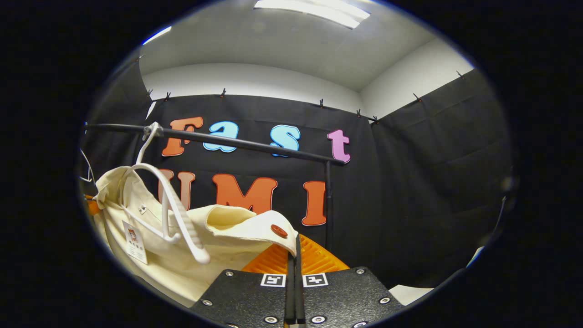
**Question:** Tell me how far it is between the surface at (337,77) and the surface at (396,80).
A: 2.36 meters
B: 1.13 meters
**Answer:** B

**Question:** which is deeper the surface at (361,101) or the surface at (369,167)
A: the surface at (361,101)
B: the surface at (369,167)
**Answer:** A

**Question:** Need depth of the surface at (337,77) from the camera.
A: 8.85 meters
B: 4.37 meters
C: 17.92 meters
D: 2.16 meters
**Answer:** D

